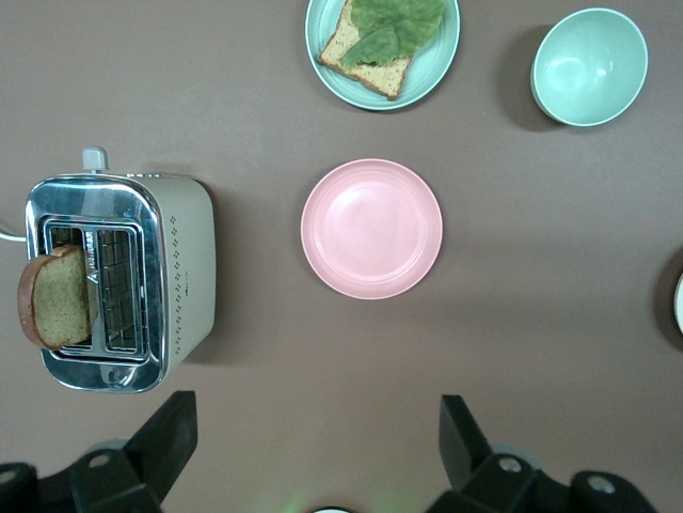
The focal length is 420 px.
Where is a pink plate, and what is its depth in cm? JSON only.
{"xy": [370, 219], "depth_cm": 60.2}
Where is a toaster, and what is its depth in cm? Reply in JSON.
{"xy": [143, 227], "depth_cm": 43.5}
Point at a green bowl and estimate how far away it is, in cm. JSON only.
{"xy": [589, 70], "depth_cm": 53.8}
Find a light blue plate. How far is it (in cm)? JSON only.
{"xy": [430, 64], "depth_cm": 54.8}
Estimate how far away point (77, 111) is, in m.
0.592
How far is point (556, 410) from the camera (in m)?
0.646
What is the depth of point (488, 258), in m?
0.606
